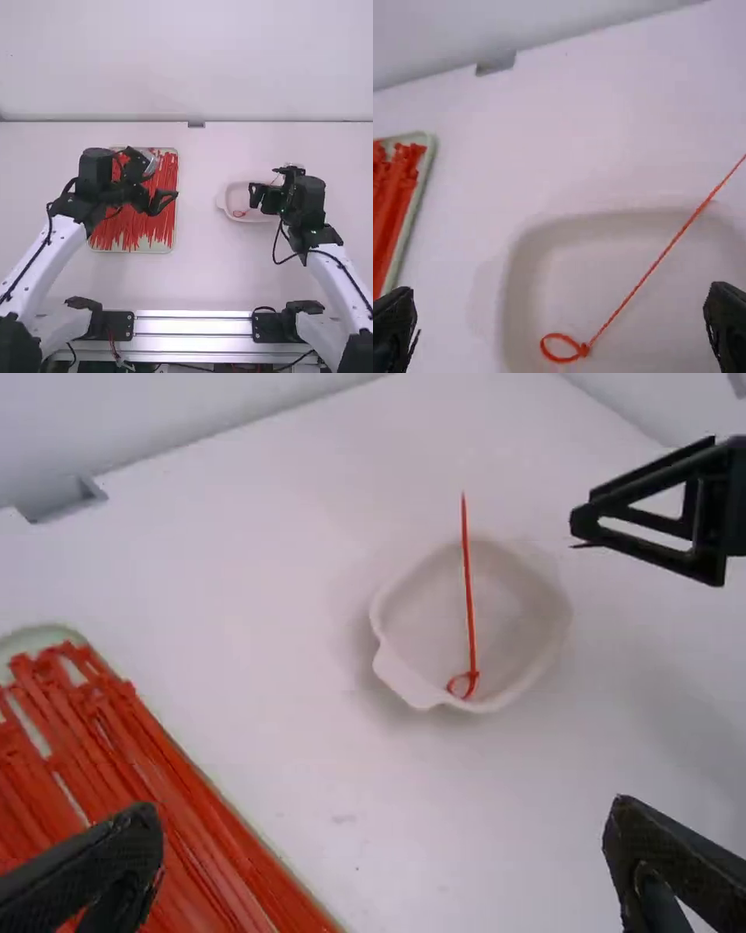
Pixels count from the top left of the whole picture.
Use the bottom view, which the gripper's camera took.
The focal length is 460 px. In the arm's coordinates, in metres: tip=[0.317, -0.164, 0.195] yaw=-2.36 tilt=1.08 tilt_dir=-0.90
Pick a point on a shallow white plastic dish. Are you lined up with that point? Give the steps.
Shallow white plastic dish: at (390, 653)
Spot straight below the gripper: (308, 922)
Offset right in the image ≈ 0.043 m
Offset up in the image ≈ 0.176 m
Image right, in the arm's axes = (cos(yaw), sin(yaw)) = (cos(-2.36), sin(-2.36)) = (-0.710, -0.704)
Image up, in the arm's axes = (-sin(yaw), cos(yaw)) = (0.704, -0.710)
Move = offset right · image right + offset up · image up = 0.043 · (-0.710, -0.704) + 0.176 · (0.704, -0.710) = (0.093, -0.155) m
Target = tip + move = (0.317, -0.164) + (0.093, -0.155) = (0.410, -0.319) m
Length of the move = √(0.093² + (-0.155)²) = 0.181 m
Lined up (within 0.02 m)? 0.181 ≥ 0.02, so no
